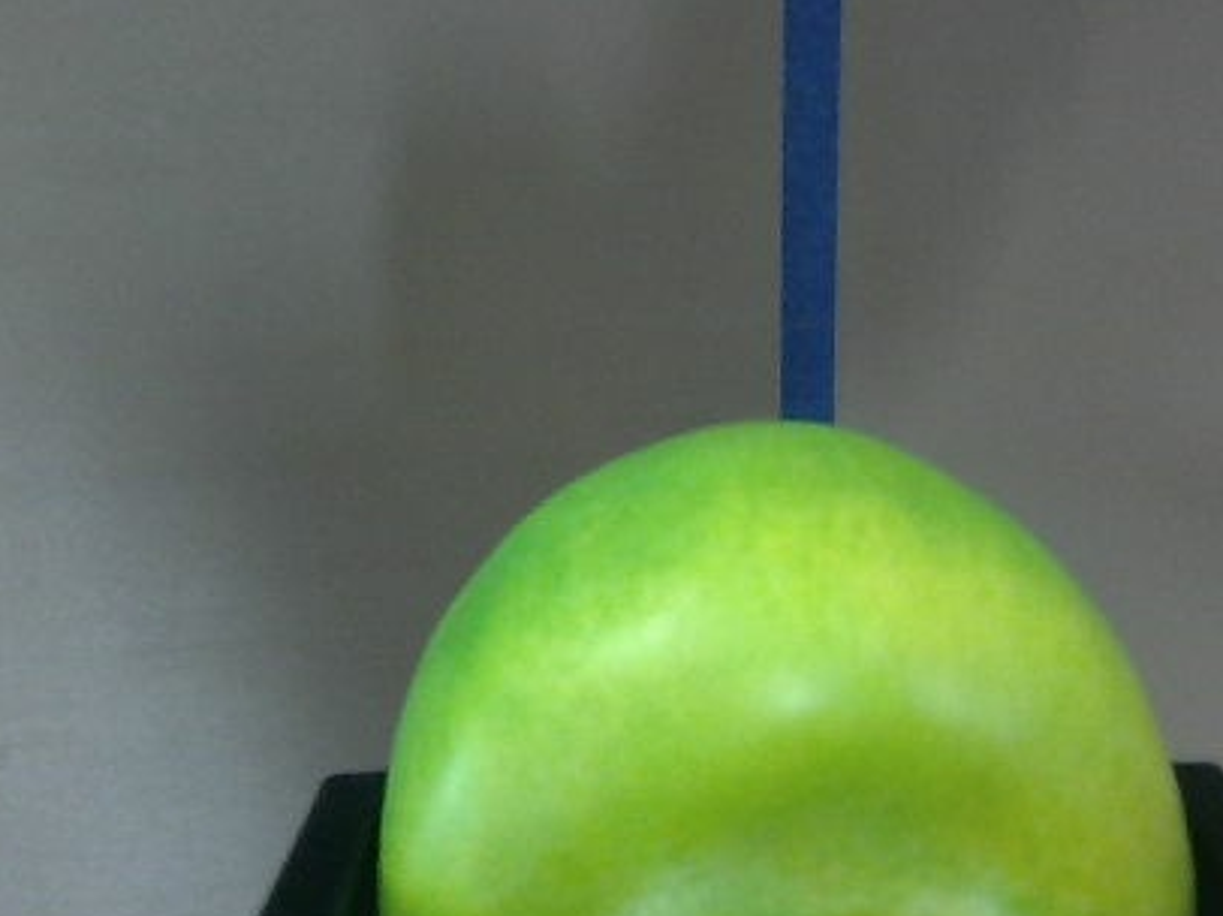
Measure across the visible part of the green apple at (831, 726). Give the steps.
Real span ≈ 7.6 cm
Endpoints: (402, 726), (1155, 726)
Span in pixels = 1155 - 402 = 753 px
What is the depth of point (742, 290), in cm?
23.9
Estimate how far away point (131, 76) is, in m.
0.215
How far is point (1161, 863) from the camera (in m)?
0.132
